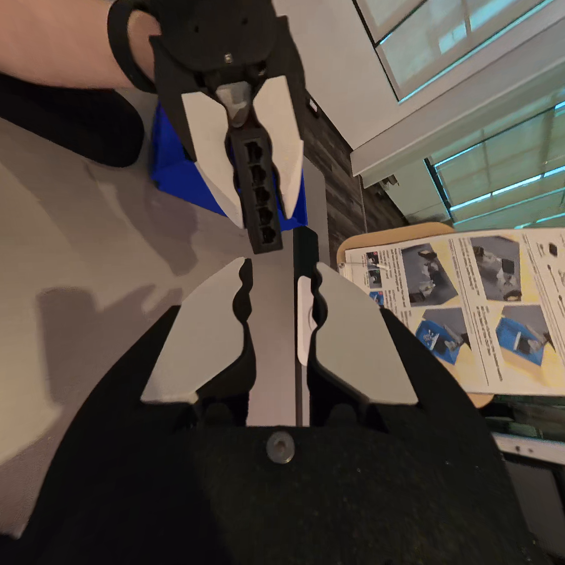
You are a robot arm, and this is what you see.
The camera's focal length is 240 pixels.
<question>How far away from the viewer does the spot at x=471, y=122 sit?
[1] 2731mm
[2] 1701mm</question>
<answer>[1] 2731mm</answer>
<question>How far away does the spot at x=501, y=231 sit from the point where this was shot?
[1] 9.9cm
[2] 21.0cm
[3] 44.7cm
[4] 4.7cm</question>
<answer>[3] 44.7cm</answer>
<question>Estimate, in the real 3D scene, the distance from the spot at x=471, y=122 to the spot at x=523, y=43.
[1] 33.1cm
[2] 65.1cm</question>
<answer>[2] 65.1cm</answer>
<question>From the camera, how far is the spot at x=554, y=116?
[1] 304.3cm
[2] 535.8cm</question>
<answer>[1] 304.3cm</answer>
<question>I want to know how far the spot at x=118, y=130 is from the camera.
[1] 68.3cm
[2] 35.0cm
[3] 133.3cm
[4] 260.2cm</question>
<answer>[2] 35.0cm</answer>
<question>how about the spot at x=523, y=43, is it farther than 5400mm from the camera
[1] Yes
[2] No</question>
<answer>[2] No</answer>
